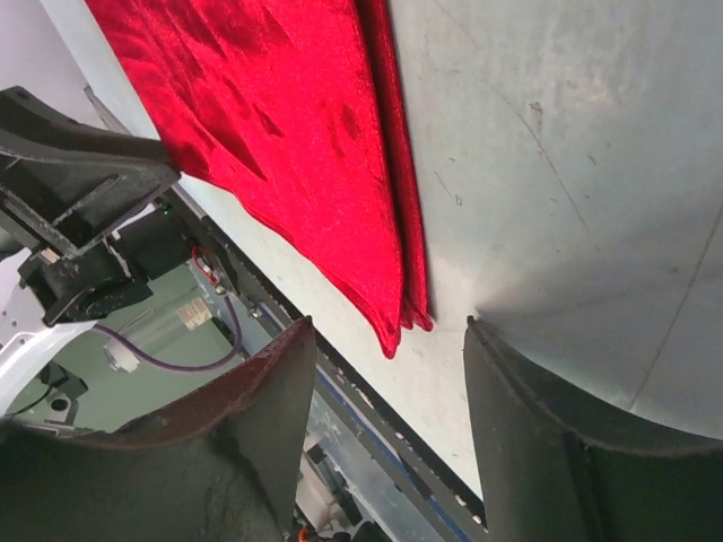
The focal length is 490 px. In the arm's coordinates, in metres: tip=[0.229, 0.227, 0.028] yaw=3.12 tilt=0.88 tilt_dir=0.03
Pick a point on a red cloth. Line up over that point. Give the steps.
Red cloth: pixel (262, 76)
Where the gripper would land: (429, 298)
Gap right in the image ≈ -0.078 m
Gap up in the image ≈ 0.043 m
Image right, in the arm's axes = (cos(yaw), sin(yaw)) = (cos(3.12), sin(3.12)) = (-1.000, 0.022)
Image up, in the arm's axes = (-sin(yaw), cos(yaw)) = (-0.022, -1.000)
Move = gap right * image right + gap up * image up = -0.078 * (-1.000, 0.022) + 0.043 * (-0.022, -1.000) = (0.077, -0.045) m
Goal = tip + move = (0.229, 0.227) + (0.077, -0.045) = (0.306, 0.182) m
Length of the move = sqrt(0.077^2 + (-0.045)^2) = 0.089 m
Lined up before the move (within 0.02 m)? 0.089 >= 0.02, so no
